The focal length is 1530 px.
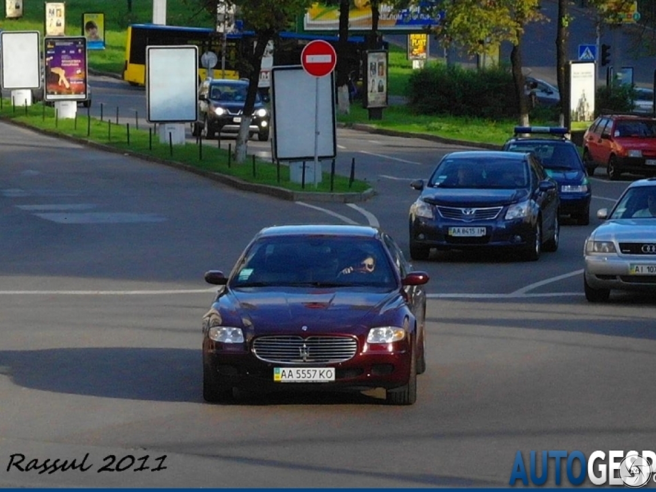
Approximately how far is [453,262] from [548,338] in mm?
8047

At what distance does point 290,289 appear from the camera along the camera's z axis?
1171 cm

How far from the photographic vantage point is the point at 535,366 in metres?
13.0

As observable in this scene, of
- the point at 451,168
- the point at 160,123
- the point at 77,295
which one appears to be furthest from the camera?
the point at 160,123

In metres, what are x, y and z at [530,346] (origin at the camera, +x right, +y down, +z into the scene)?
(1.89, 0.94, 14.29)

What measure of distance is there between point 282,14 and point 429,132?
1924cm

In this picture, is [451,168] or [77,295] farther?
[451,168]

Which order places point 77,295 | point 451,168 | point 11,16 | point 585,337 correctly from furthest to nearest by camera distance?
point 11,16
point 451,168
point 77,295
point 585,337

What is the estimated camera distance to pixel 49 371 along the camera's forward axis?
13.0m

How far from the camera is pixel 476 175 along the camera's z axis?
23.3 metres

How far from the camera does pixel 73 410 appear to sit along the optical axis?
11.1m

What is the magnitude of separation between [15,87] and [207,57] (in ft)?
29.7

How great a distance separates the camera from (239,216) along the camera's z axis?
28664 mm

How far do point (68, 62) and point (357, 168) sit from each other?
671 inches

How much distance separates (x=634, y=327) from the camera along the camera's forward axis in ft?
50.9

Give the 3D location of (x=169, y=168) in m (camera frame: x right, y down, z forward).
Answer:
(-4.06, -1.99, 39.39)

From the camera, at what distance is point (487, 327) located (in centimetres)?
1563

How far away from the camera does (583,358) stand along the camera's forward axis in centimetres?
1344

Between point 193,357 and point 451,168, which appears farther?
point 451,168

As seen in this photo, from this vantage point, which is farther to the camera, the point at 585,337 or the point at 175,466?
the point at 585,337

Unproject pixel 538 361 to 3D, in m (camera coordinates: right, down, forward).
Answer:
(1.84, 1.01, 13.36)

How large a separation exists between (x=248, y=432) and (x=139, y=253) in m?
13.7

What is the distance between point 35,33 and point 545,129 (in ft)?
110
